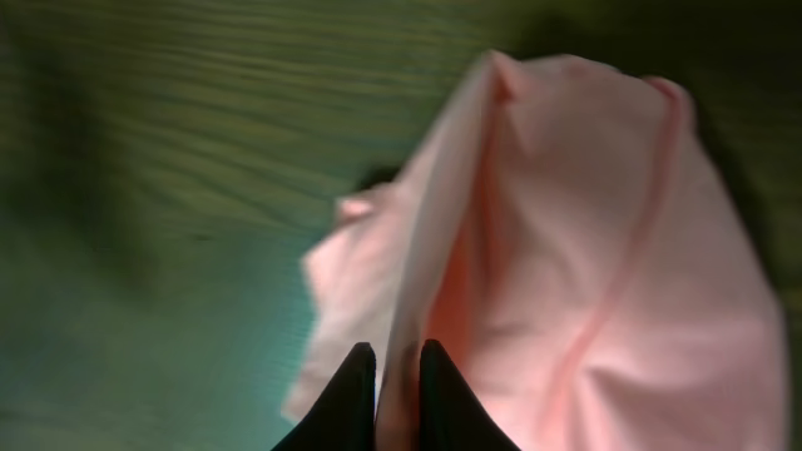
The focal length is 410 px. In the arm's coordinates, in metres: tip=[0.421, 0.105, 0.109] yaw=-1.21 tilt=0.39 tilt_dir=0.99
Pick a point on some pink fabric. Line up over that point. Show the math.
Pink fabric: pixel (546, 249)
Spot straight below the gripper: (453, 265)
Error right in the image ≈ 0.041 m
Error up in the image ≈ 0.018 m
Image right, in the arm's axes = (cos(yaw), sin(yaw)) = (cos(-1.21), sin(-1.21)) = (0.353, -0.936)
Image up, in the arm's axes = (-sin(yaw), cos(yaw)) = (0.936, 0.353)
Move = error right · image right + error up · image up = 0.041 · (0.353, -0.936) + 0.018 · (0.936, 0.353) = (0.031, -0.032) m
New position = tip + move = (0.421, 0.105) + (0.031, -0.032) = (0.452, 0.073) m
Length of the move = √(0.031² + (-0.032)²) = 0.045 m
Lined up already (within 0.02 m)? 0.045 ≥ 0.02, so no
